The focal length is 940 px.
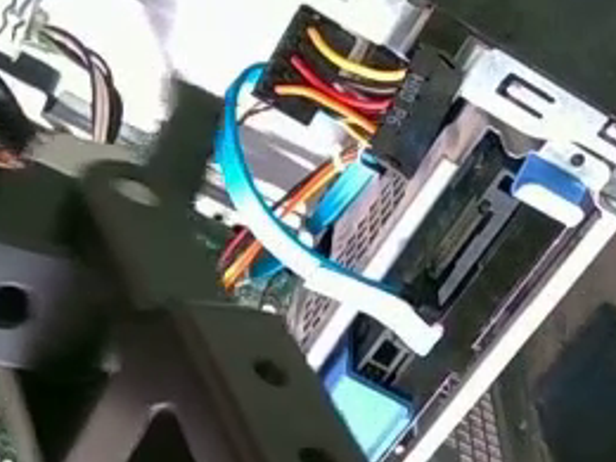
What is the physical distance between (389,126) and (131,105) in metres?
0.22

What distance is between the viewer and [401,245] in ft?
0.77

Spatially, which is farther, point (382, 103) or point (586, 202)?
point (586, 202)

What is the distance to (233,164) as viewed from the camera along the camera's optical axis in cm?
21.6

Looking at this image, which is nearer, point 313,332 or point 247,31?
point 313,332

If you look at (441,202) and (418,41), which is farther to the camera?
(441,202)

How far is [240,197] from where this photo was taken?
0.707 feet

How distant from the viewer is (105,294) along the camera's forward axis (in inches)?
3.90

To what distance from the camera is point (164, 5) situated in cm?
36.1

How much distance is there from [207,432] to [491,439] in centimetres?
26.9

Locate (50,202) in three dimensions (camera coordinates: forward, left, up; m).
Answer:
(0.107, 0.029, 0.003)

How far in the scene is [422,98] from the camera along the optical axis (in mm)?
183

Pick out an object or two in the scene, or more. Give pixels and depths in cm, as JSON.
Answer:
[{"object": "disk", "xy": [463, 238], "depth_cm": 22.7}]

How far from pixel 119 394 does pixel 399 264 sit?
14.9cm

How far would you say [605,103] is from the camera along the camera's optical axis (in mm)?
188

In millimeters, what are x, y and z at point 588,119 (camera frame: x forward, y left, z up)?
(195, -58, 23)

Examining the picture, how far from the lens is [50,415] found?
10.4cm

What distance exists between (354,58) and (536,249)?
0.219 feet
